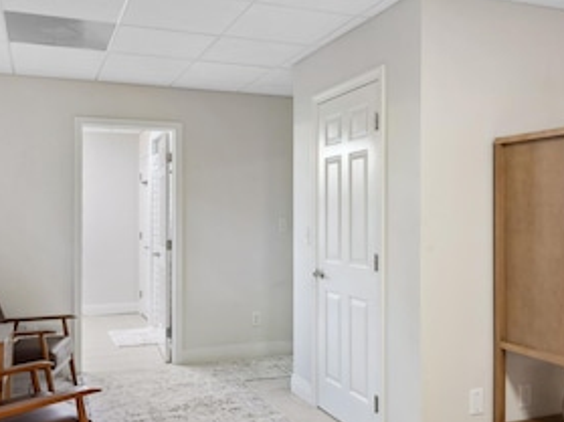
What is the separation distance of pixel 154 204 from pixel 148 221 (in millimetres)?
774

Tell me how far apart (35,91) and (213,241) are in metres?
1.97

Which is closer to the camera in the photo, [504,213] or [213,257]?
[504,213]

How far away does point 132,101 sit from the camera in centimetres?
516

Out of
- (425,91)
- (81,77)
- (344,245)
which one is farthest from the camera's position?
(81,77)

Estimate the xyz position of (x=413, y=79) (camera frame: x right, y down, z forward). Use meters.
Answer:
(0.68, -0.68, 3.11)

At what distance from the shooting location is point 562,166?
2.76m

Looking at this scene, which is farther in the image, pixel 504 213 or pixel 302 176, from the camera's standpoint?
pixel 302 176

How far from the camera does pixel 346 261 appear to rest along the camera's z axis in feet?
12.4

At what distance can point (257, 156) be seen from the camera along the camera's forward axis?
559cm

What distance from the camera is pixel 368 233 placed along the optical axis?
352cm

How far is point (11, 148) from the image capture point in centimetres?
479

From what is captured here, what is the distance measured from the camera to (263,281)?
5601 mm

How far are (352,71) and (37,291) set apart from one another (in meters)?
3.13

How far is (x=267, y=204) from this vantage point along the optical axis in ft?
18.5

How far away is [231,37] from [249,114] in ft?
5.75

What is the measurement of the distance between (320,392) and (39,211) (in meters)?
2.74

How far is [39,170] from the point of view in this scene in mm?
4881

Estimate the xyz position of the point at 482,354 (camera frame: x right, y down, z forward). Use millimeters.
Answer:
(1069, 774, 3150)

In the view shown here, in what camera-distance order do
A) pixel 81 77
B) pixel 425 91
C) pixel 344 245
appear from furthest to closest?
1. pixel 81 77
2. pixel 344 245
3. pixel 425 91

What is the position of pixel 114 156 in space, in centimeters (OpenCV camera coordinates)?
(-232, -74, 809)

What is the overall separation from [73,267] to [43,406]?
2.52 meters

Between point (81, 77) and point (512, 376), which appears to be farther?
point (81, 77)
